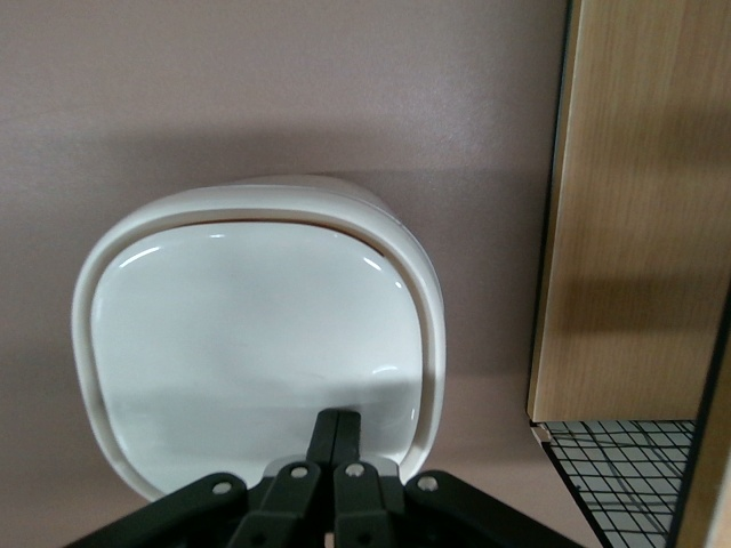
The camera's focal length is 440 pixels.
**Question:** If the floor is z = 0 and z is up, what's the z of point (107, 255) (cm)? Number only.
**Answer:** 13.7

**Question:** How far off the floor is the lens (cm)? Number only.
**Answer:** 27.8

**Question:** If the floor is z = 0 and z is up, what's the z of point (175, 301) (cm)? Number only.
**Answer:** 14.0

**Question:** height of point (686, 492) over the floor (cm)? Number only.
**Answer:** 15.8

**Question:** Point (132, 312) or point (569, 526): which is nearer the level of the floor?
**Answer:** point (569, 526)

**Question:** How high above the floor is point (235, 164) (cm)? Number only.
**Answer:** 0.0

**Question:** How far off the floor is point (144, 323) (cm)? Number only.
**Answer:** 13.9

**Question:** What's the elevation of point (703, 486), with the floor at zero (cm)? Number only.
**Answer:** 16.4

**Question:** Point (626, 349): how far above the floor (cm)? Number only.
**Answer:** 1.7

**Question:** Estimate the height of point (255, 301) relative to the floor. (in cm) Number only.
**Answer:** 14.1

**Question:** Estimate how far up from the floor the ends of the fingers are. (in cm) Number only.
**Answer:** 14.4

